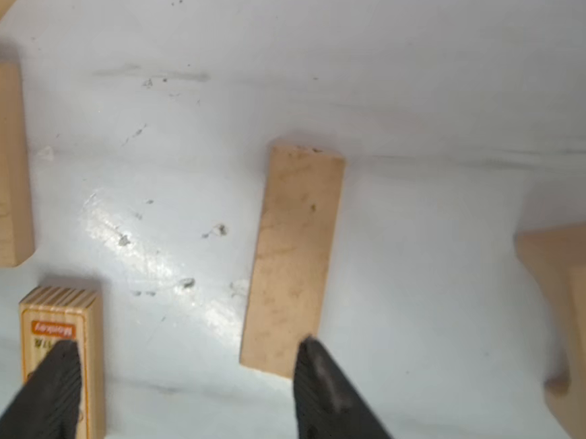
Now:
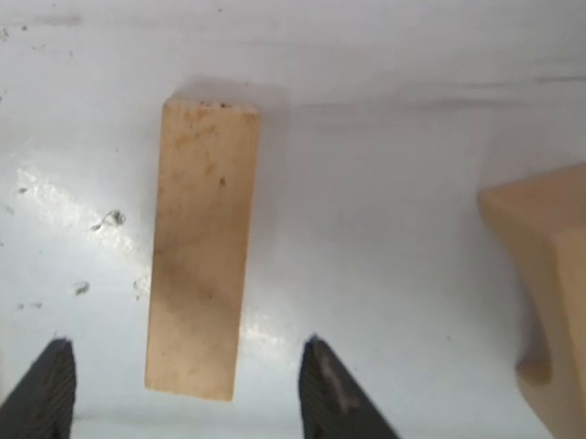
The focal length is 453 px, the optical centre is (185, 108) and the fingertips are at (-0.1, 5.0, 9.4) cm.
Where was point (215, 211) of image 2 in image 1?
[306, 229]
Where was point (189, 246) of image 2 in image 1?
[283, 254]
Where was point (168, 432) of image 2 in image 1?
[248, 407]
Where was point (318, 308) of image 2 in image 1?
[379, 316]
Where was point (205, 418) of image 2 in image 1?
[279, 398]
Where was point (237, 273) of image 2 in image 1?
[320, 279]
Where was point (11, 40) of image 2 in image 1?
[153, 88]
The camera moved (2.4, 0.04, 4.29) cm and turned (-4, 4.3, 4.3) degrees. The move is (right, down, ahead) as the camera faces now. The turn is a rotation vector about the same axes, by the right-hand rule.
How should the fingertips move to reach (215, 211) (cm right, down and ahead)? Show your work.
Match in image 1: (306, 229)
Lens distortion: small
With the camera's turn undone = (306, 229) rotated by (4, -4.3, -4.3) degrees = (276, 186)
Parallax in x = 276 - 215 = 61 px
Pixels from centre = 276 - 185 = 91 px
Depth = (focal length * move right - pixels from centre * move ahead) / parallax = (453 * 2.4 - 91 * 4.29) / 61 = (1087.2 - 390.39) / 61 = 696.81 / 61 = 11.4 cm
Right of the camera = (x - centre x) * depth / focal length = (215 - 185) * 11.4 / 453 = 0.8 cm
Down from the camera = (y - centre y) * depth / focal length = (211 - 108) * 11.4 / 453 = 2.6 cm
From the fingertips = (right, down, depth) - fingertips = (0.8, 2.6, 11.4) - (-0.1, 5.0, 9.4) = (0.9, -2.4, 2.0) cm
If I closed now, would that point be between the fingertips? no
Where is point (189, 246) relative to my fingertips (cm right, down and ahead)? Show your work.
Match in image 1: (283, 254)
Lens distortion: small
With the camera's turn undone = (283, 254) rotated by (4, -4.3, -4.3) degrees = (256, 212)
Parallax in x = 256 - 189 = 67 px
Pixels from centre = 256 - 185 = 71 px
Depth = (focal length * move right - pixels from centre * move ahead) / parallax = (453 * 2.4 - 71 * 4.29) / 67 = (1087.2 - 304.59) / 67 = 782.61 / 67 = 11.7 cm
Right of the camera: about 0.1 cm
Down from the camera: about 3.4 cm
From the fingertips = (right, down, depth) - fingertips = (0.1, 3.4, 11.7) - (-0.1, 5.0, 9.4) = (0.2, -1.6, 2.3) cm
If I closed now, would that point be between the fingertips? no
